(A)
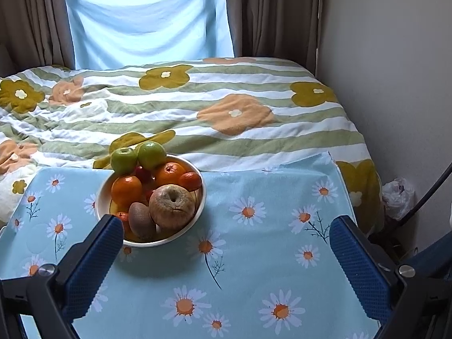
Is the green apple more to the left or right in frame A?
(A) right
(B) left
(B) left
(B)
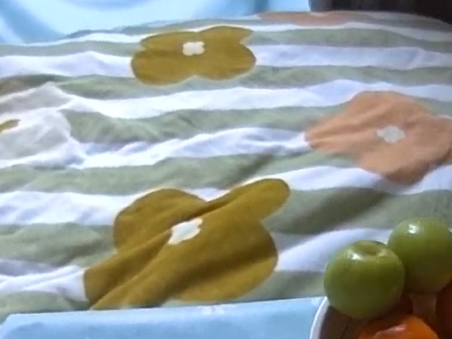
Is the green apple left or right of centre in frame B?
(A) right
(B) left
(A) right
